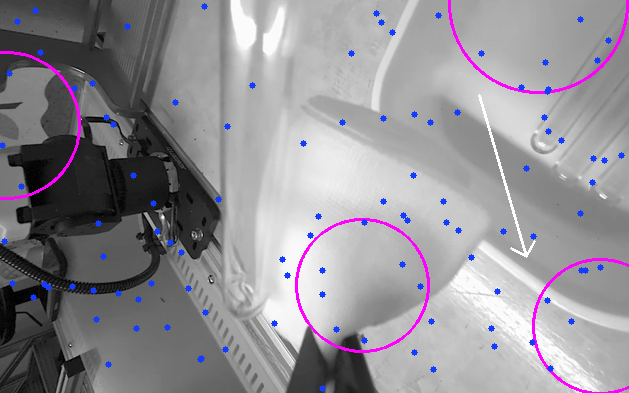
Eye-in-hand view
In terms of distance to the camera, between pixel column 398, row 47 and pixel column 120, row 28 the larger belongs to pixel column 120, row 28.
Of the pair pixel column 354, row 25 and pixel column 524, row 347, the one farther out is pixel column 354, row 25.
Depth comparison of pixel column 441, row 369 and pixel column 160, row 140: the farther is pixel column 160, row 140.
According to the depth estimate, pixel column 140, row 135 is 46 centimeters from the camera.
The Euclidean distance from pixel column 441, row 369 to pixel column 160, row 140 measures 38 centimeters.
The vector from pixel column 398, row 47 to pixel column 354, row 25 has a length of 10 centimeters.
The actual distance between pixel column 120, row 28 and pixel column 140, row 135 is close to 15 centimeters.
